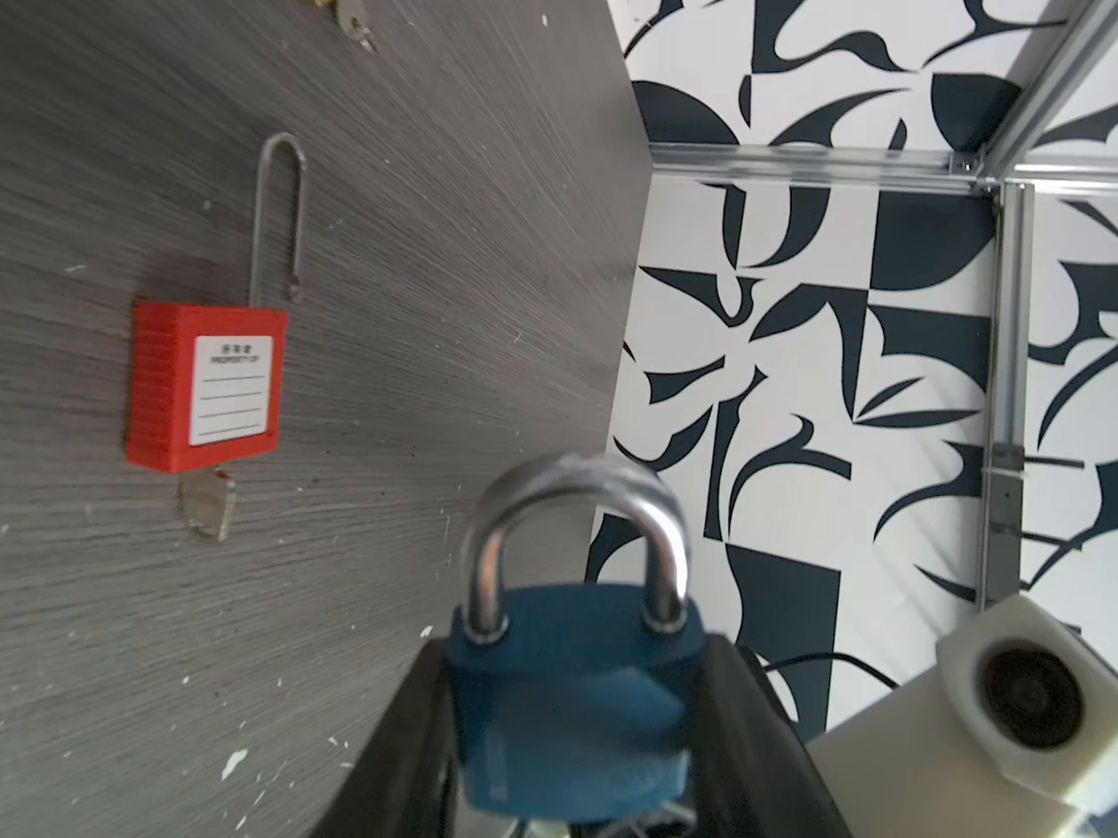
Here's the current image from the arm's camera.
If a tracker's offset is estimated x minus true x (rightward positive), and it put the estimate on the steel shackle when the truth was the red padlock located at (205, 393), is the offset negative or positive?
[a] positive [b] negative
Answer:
[a] positive
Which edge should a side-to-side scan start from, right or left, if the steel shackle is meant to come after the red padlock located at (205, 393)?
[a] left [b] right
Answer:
[a] left
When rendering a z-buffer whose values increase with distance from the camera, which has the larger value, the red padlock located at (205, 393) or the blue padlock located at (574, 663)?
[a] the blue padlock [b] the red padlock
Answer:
[b] the red padlock
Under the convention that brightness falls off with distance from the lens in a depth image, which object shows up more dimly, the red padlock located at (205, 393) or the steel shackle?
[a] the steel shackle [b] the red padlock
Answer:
[b] the red padlock
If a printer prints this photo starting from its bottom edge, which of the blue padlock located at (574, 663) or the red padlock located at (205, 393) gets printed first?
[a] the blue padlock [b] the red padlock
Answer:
[a] the blue padlock
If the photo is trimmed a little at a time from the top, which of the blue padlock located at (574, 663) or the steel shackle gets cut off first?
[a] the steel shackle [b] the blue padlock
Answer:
[a] the steel shackle
